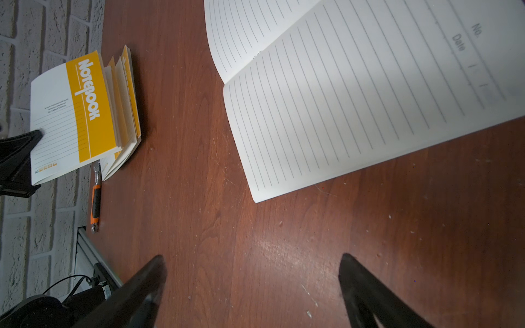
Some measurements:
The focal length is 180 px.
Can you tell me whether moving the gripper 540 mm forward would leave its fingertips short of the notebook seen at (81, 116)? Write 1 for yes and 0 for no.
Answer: 0
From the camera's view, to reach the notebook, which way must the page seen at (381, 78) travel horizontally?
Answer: left
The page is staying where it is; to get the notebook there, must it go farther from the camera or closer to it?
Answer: closer
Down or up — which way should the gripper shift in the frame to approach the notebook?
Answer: up
